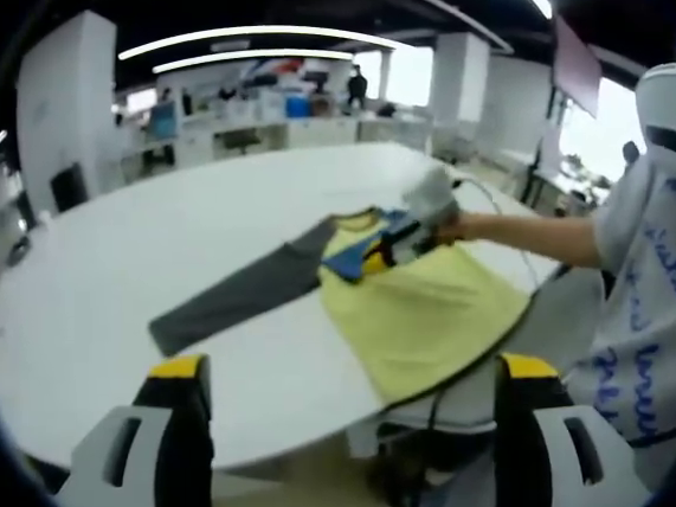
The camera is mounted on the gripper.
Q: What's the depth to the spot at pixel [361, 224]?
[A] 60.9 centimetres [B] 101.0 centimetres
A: [A]
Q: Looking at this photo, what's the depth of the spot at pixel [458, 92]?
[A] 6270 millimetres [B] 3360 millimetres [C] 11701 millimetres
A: [B]
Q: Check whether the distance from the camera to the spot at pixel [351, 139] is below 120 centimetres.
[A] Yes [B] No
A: [B]
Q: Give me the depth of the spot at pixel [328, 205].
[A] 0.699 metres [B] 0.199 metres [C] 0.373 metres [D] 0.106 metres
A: [A]
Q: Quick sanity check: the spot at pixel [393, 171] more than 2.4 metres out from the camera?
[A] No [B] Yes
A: [A]
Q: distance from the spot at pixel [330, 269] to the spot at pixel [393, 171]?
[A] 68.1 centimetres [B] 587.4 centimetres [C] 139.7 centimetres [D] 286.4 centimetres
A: [A]
